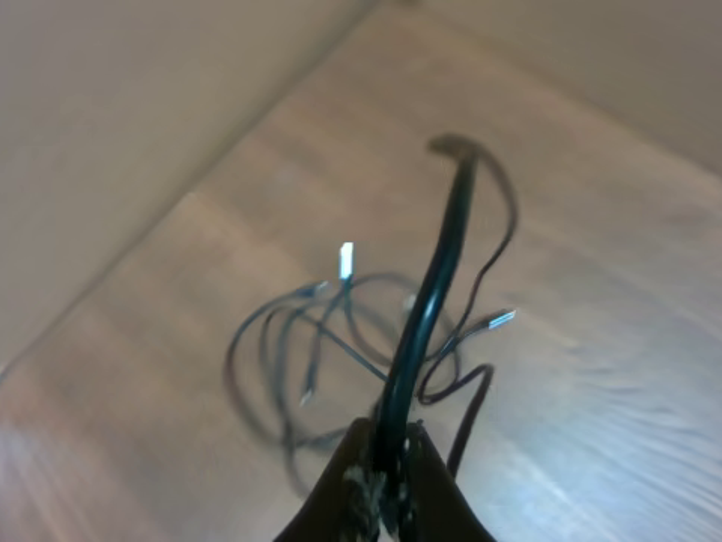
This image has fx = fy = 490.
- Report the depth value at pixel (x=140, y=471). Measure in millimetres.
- 513 millimetres.
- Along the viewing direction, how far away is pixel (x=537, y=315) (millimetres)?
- 502 millimetres.
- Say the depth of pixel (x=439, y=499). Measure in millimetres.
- 62 millimetres.
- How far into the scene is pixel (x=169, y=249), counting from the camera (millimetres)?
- 599 millimetres.
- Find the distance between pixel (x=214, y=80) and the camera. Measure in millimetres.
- 566 millimetres.
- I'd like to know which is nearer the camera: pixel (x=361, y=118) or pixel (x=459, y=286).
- Pixel (x=459, y=286).
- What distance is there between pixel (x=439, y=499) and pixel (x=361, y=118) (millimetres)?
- 602 millimetres.
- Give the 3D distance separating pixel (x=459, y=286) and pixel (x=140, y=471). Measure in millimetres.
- 383 millimetres.
